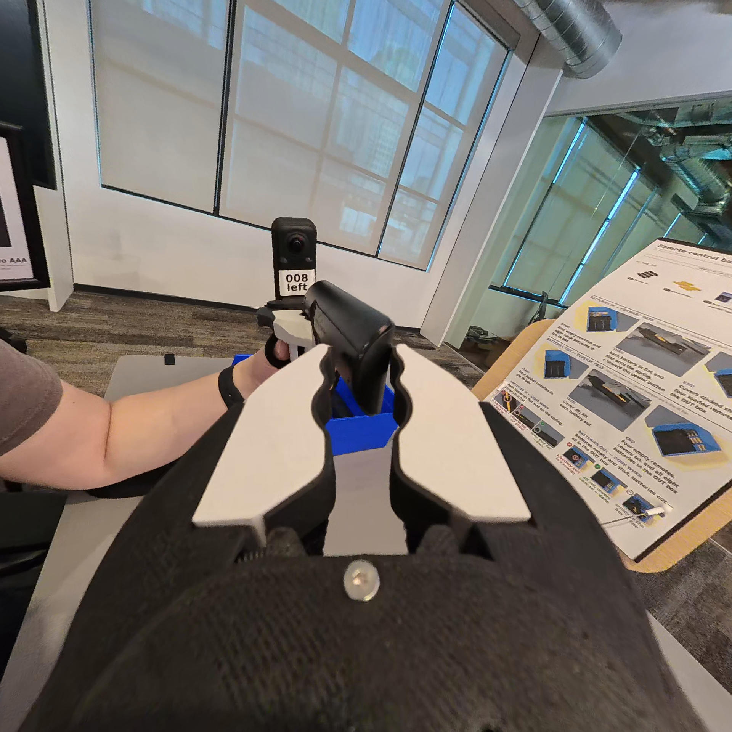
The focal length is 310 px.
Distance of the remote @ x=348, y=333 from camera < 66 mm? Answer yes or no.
no
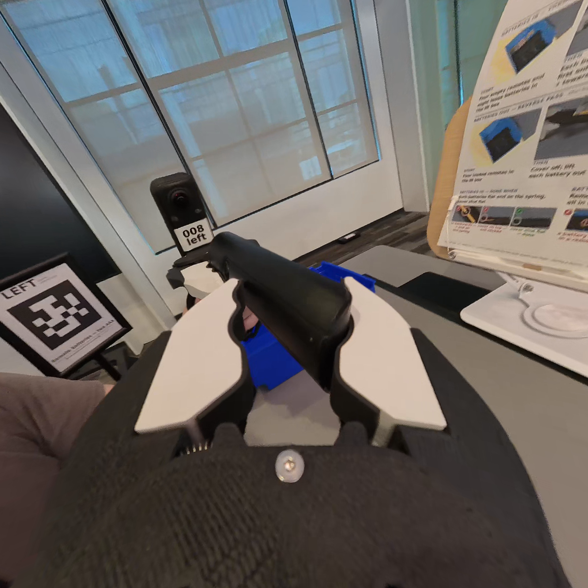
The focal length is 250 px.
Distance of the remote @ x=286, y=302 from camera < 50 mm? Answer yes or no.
no
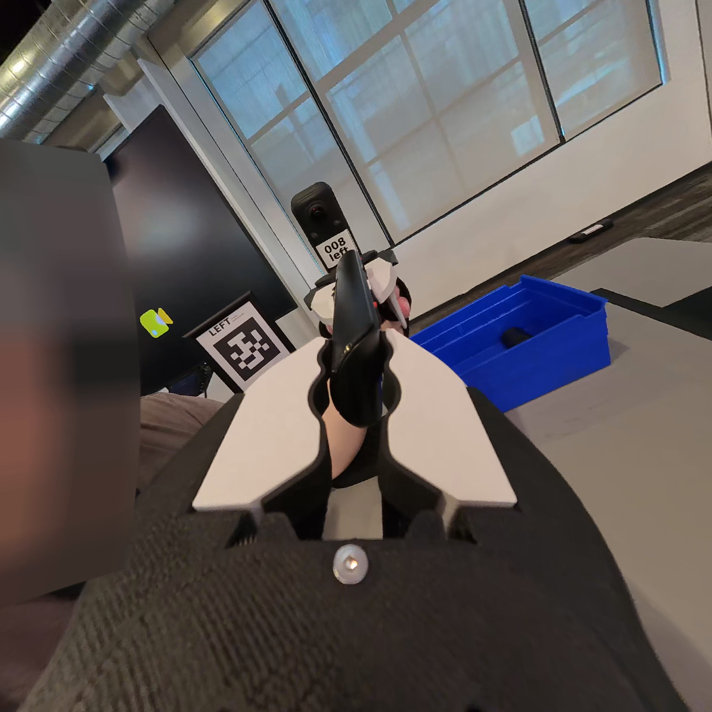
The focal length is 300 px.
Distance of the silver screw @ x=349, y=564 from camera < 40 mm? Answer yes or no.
no
